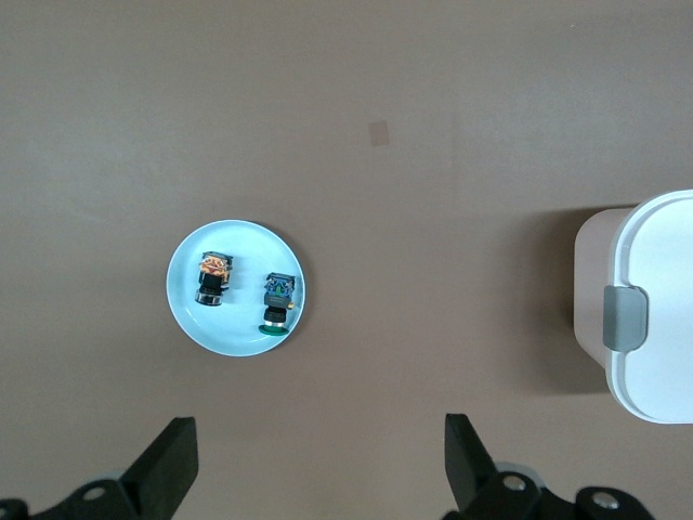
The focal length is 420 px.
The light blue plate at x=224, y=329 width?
Edge to edge, the light blue plate at x=224, y=329 spans 7.2 inches.
